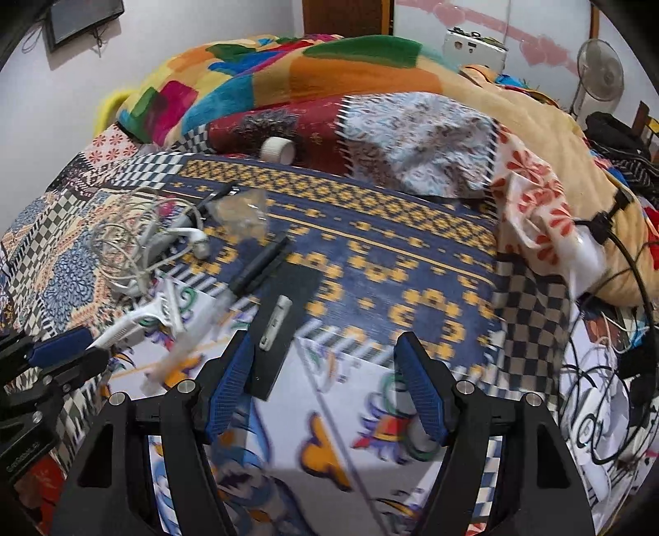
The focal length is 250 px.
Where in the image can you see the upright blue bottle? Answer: No upright blue bottle in this image.
